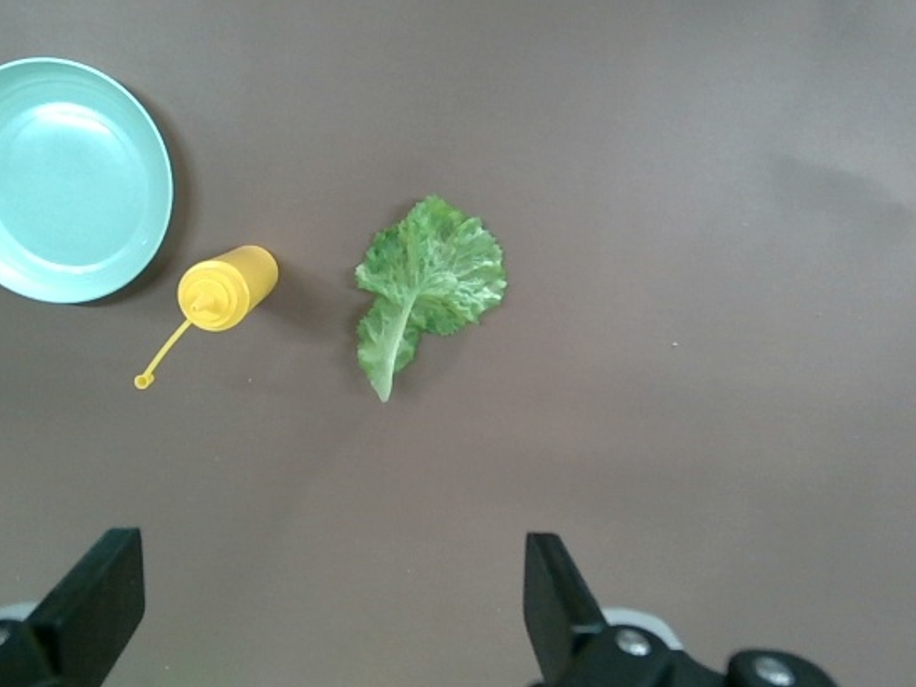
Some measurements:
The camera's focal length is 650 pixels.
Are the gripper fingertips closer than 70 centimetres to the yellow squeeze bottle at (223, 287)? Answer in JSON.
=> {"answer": true}
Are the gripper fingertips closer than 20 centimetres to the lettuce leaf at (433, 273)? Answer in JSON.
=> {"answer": false}
